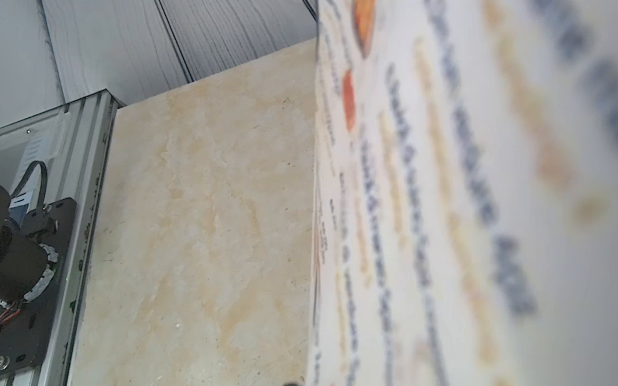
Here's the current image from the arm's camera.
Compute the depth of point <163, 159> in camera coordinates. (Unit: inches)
20.2in.
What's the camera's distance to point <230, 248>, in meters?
0.413m.
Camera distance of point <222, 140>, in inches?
19.8in.
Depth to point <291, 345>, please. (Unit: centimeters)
34.6cm.
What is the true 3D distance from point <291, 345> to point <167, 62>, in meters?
0.450m.
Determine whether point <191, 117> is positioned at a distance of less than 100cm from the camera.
Yes.
